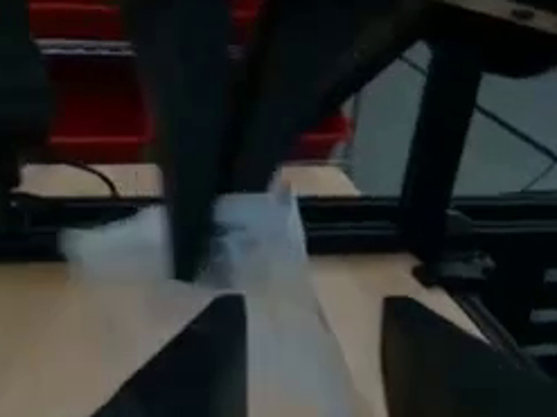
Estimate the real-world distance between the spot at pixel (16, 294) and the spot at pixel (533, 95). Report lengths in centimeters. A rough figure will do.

approx. 407 centimetres

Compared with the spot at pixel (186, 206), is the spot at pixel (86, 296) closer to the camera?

no

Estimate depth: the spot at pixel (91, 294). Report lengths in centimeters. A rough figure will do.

approx. 52 centimetres

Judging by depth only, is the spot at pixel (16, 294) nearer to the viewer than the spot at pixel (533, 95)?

yes

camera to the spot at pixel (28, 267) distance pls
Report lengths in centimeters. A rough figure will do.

approx. 54 centimetres

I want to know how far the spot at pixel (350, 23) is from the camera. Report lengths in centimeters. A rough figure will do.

approx. 16 centimetres

